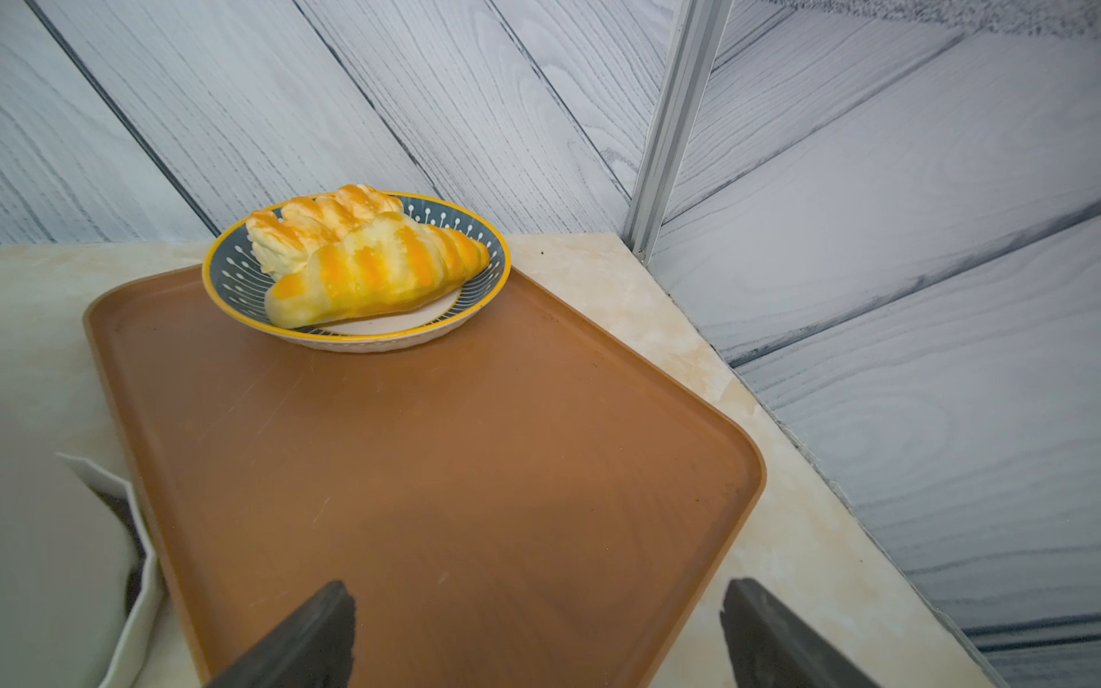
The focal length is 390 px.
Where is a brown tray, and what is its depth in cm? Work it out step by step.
Position in the image: (522, 493)
Edges: (132, 474), (763, 483)
Size in the image = √((763 − 132)² + (483 − 474)²) = 631 px
Physical size ≈ 32.6 cm
Distance = focal length × physical size / size in the image = 390 × 32.6 / 631 = 20.1 cm
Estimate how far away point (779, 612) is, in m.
0.08
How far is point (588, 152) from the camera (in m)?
0.39
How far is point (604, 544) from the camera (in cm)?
19.2
